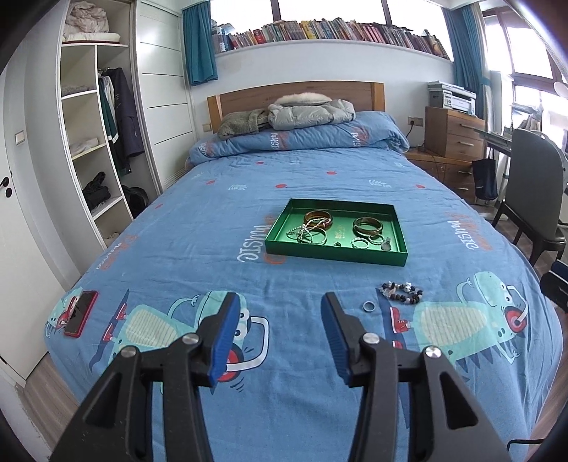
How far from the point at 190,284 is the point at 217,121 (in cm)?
179.7

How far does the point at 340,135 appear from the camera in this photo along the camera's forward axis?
129.0cm

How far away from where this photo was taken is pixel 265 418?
212 mm

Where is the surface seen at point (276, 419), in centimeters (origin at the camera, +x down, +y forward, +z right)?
(23.1, 21.1, -0.6)

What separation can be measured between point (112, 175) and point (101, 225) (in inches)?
19.79

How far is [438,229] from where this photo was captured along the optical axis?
1.573ft

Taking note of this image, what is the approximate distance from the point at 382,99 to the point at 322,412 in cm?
205.9

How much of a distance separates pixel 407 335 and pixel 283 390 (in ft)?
0.669

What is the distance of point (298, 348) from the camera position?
29.6cm

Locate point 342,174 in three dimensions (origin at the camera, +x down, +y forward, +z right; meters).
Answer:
(-0.280, 0.890, 0.265)

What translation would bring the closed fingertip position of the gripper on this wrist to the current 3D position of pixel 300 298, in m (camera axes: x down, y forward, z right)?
(0.067, 0.238, 0.034)

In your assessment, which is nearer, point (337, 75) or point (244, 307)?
point (244, 307)

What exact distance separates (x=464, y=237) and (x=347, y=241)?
13.58 inches

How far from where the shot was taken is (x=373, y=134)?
126.0 cm

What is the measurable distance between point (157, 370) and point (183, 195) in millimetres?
962

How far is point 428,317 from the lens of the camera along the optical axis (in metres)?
0.289

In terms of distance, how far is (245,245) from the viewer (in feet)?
1.683

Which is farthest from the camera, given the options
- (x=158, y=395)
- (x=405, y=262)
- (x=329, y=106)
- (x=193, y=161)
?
(x=193, y=161)

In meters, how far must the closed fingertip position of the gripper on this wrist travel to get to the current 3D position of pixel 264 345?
0.219

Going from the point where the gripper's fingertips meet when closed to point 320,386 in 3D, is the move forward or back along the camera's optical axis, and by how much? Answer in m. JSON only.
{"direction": "forward", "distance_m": 0.111}

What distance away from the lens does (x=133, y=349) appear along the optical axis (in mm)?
63

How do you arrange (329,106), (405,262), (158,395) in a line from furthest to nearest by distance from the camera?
(329,106) → (405,262) → (158,395)

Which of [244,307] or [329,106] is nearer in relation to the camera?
[244,307]

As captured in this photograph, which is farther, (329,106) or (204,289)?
(329,106)

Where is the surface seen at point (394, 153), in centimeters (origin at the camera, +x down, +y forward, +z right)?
(-57.4, 123.8, 76.3)

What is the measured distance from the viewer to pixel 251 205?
2.278ft

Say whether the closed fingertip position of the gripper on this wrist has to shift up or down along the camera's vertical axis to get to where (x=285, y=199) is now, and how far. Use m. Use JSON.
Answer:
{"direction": "up", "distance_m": 0.167}
